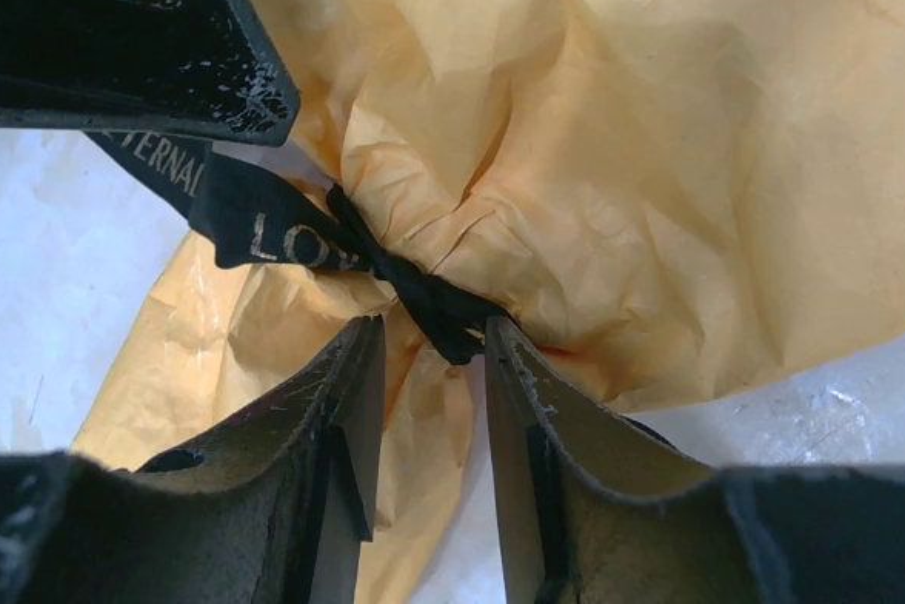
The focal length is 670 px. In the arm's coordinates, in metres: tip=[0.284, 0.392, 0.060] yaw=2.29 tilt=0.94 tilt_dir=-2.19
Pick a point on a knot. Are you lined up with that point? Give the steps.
Knot: at (413, 279)
Going straight down, the gripper lands at: (437, 328)
Gap right in the image ≈ -0.004 m
Gap up in the image ≈ 0.011 m
Image right, in the arm's axes = (cos(yaw), sin(yaw)) = (cos(2.29), sin(2.29)) = (-0.659, 0.752)
Image up, in the arm's axes = (-sin(yaw), cos(yaw)) = (-0.752, -0.659)
Move = gap right · image right + gap up · image up = -0.004 · (-0.659, 0.752) + 0.011 · (-0.752, -0.659) = (-0.006, -0.010) m
New position = tip + move = (0.284, 0.392) + (-0.006, -0.010) = (0.278, 0.382) m
Length of the move = √((-0.006)² + (-0.010)²) = 0.012 m
Lined up (within 0.02 m)? 0.012 < 0.02, so yes
